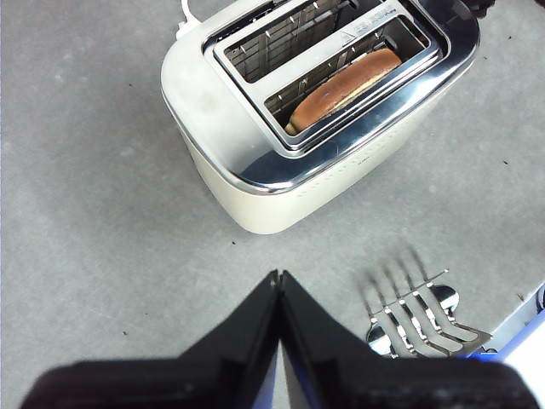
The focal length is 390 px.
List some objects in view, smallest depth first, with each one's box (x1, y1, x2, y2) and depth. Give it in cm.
bread bun: [285, 49, 402, 135]; 29.1 cm
cream toaster: [161, 0, 479, 234]; 31.3 cm

